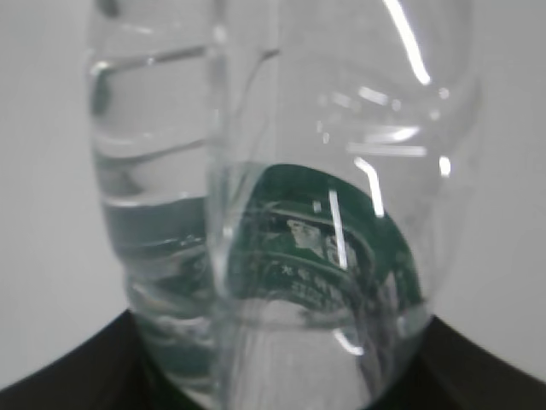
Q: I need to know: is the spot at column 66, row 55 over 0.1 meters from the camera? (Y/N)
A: Y
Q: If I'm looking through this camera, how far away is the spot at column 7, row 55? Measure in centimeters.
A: 25
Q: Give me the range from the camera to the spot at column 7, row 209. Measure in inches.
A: 10
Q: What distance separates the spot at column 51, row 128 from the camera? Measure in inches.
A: 12
